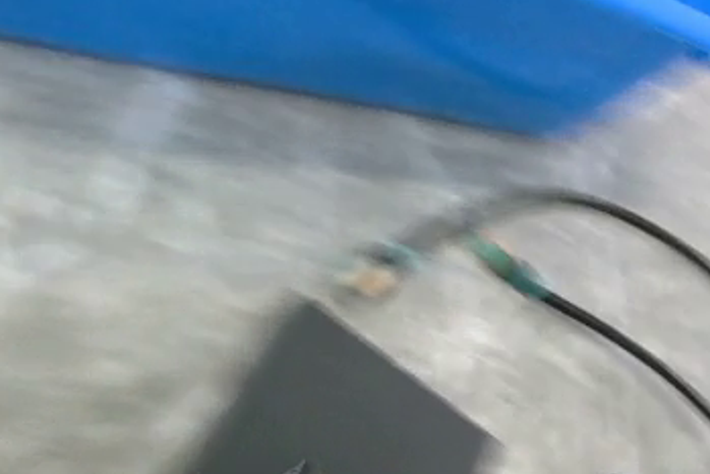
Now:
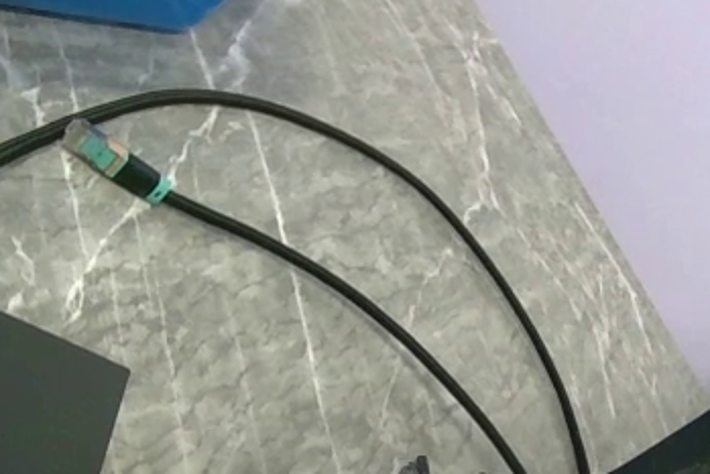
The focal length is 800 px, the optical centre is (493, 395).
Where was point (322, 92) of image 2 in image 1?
[665, 201]
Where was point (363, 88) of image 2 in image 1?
[701, 199]
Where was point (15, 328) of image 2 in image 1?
[433, 398]
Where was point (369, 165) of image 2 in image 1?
[700, 275]
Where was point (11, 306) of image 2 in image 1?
[420, 374]
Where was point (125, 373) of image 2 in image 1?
[494, 442]
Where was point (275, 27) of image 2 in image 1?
[631, 138]
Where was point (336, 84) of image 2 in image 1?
[678, 194]
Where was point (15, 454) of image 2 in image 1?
out of view
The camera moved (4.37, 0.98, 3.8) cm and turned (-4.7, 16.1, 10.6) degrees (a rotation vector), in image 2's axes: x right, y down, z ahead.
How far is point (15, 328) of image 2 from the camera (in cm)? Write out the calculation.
In image 1: (433, 398)
Lens distortion: small
Corrected for the turn = (433, 398) rotated by (4.7, -16.1, -10.6) degrees = (192, 364)
Parallax in x = 192 - 15 = 177 px
Pixels from centre = 192 - 493 = -301 px
Depth = (focal length * move right - pixels from centre * move ahead) / parallax = (800 * 4.37 - (-301) * 3.8) / 177 = (3496 - (-1143.8)) / 177 = 4639.8 / 177 = 26.2 cm
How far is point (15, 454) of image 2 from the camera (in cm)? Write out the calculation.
In image 1: out of view, so can't triangulate
Depth: about 23.6 cm
